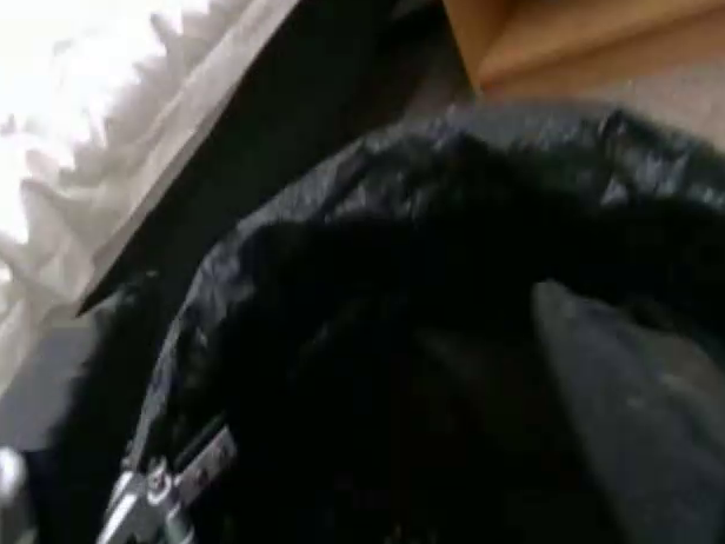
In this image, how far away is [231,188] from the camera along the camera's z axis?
746 mm

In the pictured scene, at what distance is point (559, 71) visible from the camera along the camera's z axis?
94.6cm

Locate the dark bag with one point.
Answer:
(439, 502)

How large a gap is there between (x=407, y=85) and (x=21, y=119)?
0.941 metres

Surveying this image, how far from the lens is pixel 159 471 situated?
8.00 inches

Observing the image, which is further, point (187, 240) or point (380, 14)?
point (380, 14)

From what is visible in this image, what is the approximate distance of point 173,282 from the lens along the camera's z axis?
679 mm

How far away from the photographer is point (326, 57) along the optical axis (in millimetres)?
892

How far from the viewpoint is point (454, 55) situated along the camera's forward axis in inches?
50.14

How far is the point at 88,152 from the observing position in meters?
0.548

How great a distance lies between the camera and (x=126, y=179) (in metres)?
0.591

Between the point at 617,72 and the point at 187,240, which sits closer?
the point at 187,240

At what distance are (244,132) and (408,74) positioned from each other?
0.673 m

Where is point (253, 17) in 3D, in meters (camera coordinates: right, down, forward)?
(-0.139, -0.240, 0.723)

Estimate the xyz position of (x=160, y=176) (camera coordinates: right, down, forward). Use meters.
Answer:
(-0.232, -0.082, 0.639)

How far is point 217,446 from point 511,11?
3.302 ft
